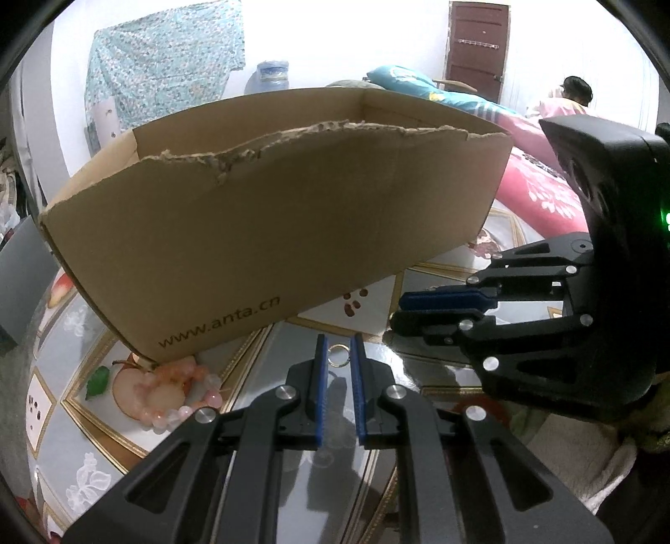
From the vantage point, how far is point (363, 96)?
275 millimetres

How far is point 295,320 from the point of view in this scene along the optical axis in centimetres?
15.7

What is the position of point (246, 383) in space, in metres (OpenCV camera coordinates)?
(-0.048, 0.055, 0.127)

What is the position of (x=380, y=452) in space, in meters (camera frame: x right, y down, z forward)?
(0.022, 0.083, 0.104)

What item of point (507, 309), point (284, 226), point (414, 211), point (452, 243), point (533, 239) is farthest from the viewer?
point (533, 239)

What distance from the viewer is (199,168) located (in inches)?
2.82

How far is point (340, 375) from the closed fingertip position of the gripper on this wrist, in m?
0.016

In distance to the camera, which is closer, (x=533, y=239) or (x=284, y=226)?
(x=284, y=226)

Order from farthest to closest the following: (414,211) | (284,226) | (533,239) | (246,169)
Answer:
1. (533,239)
2. (414,211)
3. (284,226)
4. (246,169)

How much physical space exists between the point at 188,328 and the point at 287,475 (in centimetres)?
9.0

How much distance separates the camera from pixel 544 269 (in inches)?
4.36

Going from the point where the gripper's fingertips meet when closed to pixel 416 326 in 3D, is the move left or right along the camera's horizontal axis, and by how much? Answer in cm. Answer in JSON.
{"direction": "right", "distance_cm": 4.6}

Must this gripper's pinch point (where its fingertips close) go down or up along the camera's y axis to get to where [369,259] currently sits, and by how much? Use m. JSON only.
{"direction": "up", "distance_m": 0.049}

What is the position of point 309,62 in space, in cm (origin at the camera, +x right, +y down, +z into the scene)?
(-21.8, -182.8, 155.4)

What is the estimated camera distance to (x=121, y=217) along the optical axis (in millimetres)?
66

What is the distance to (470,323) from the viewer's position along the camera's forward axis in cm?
11.4

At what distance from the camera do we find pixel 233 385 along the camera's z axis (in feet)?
0.410

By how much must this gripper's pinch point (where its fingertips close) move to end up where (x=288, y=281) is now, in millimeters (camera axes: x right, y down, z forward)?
(-25, -35, 5)

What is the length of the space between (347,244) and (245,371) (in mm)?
91

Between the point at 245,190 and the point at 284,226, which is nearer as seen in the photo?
the point at 245,190

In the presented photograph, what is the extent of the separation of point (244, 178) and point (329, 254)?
0.212 feet

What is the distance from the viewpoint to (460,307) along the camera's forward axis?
13.1 centimetres

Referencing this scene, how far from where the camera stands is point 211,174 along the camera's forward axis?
0.249 ft

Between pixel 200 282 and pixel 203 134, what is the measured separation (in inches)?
8.52

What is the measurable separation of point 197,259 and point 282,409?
0.069m

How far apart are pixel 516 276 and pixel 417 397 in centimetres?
9.6

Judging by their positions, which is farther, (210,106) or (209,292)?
(210,106)
